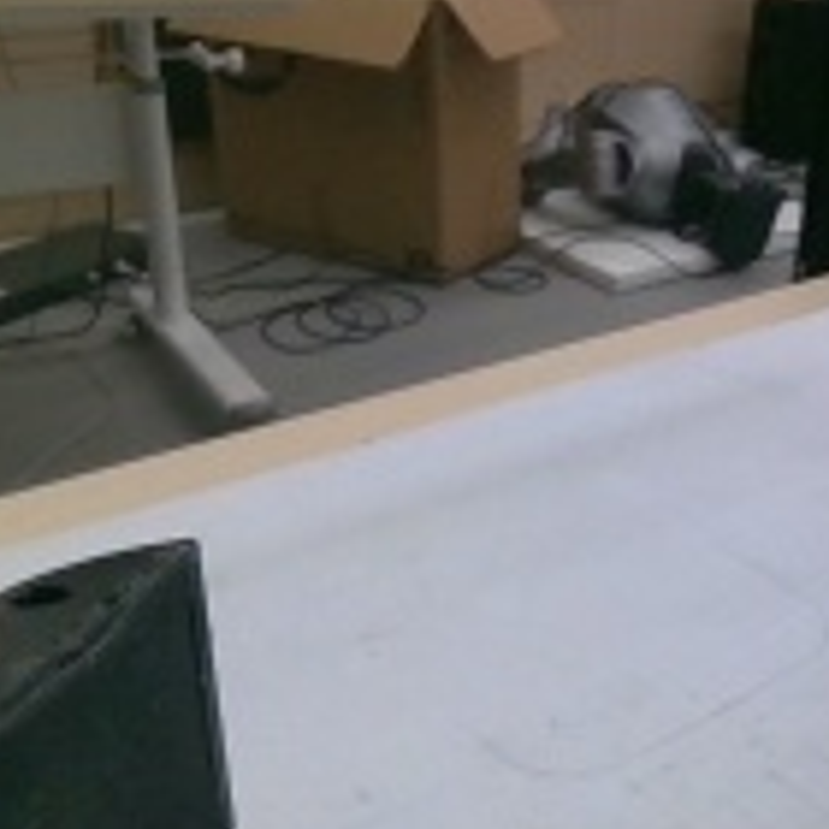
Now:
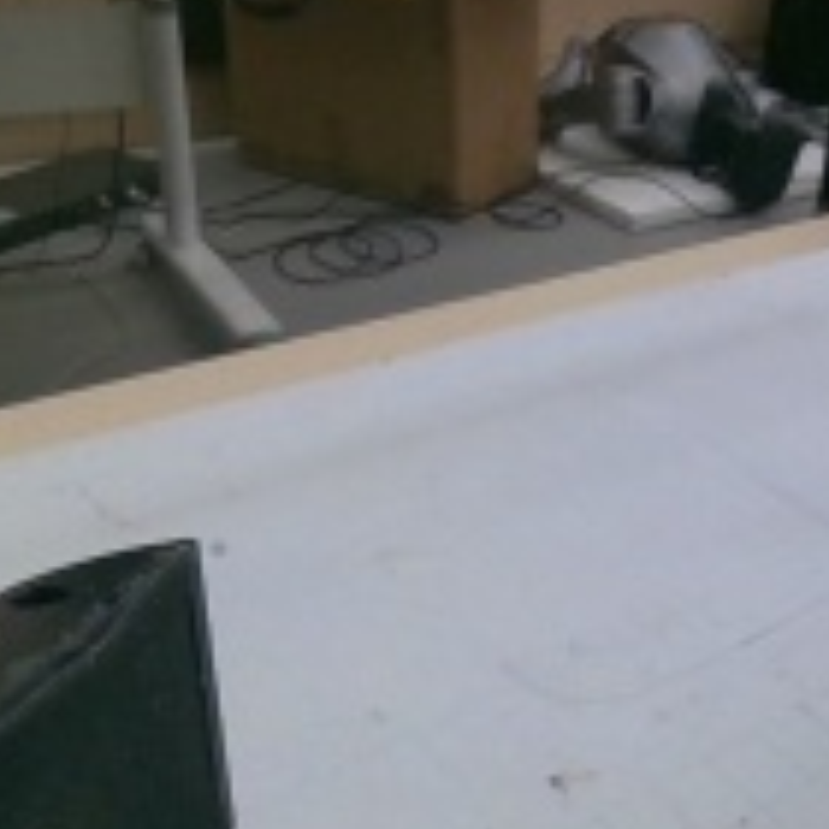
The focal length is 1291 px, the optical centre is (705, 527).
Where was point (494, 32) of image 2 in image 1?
[475, 101]
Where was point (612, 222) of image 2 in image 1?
[595, 283]
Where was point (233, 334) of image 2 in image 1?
[222, 406]
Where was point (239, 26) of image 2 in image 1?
[225, 102]
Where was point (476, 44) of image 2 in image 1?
[458, 113]
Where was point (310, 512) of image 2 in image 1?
[296, 595]
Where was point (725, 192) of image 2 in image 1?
[705, 251]
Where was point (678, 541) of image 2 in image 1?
[652, 614]
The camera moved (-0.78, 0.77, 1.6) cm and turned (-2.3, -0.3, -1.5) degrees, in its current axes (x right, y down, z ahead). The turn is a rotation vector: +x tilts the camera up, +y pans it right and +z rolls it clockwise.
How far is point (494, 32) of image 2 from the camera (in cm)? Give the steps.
Match in image 1: (475, 101)
Lens distortion: small
With the camera's turn undone = (475, 101) rotated by (2.3, 0.3, 1.5) degrees = (491, 37)
Parallax in y = 37 - 32 = 5 px, too small to triangulate
Depth by eye: about 232.0 cm
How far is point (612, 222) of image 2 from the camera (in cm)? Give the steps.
Match in image 1: (595, 283)
Lens distortion: small
With the camera's turn undone = (595, 283) rotated by (2.3, 0.3, 1.5) degrees = (608, 226)
Parallax in x = 608 - 612 = -4 px, too small to triangulate
Depth by eye: about 247.4 cm
